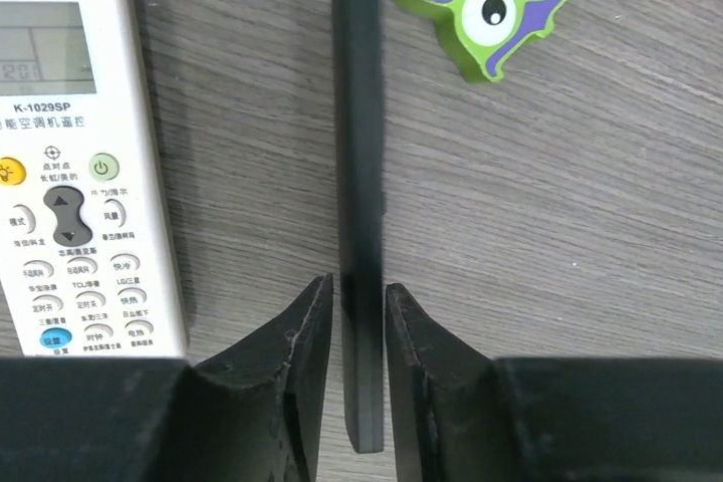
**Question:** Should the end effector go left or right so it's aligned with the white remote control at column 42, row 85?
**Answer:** left

